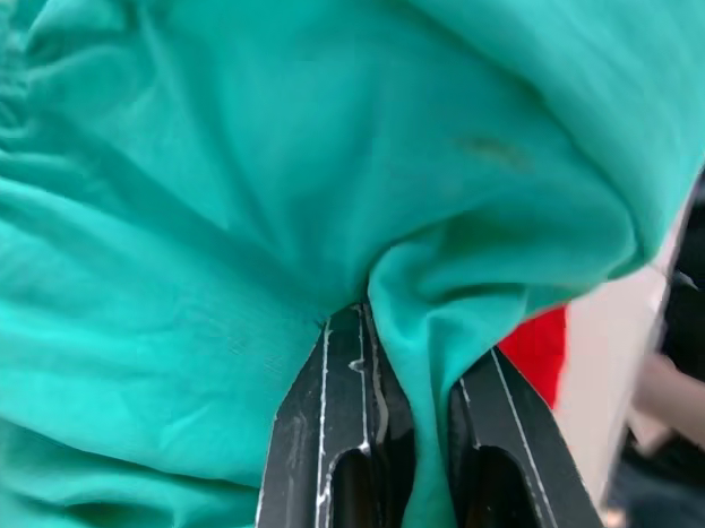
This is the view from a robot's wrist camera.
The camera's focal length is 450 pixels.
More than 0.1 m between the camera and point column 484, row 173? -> no
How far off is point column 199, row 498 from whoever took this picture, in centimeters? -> About 9.0 cm from the camera.
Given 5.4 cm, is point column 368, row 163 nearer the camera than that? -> no
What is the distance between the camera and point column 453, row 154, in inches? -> Depth: 2.6 in.
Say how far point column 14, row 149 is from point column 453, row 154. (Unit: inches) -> roughly 4.0 in
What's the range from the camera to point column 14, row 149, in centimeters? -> The camera is 10.4 cm from point column 14, row 149.
